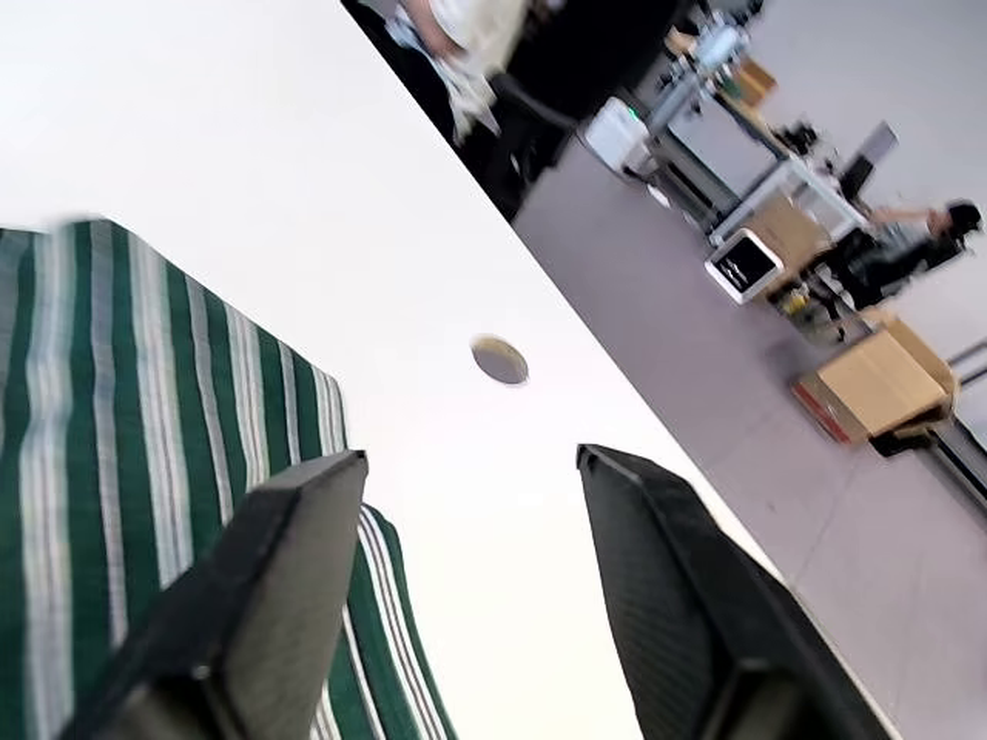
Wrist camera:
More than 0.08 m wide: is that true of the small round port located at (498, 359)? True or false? False
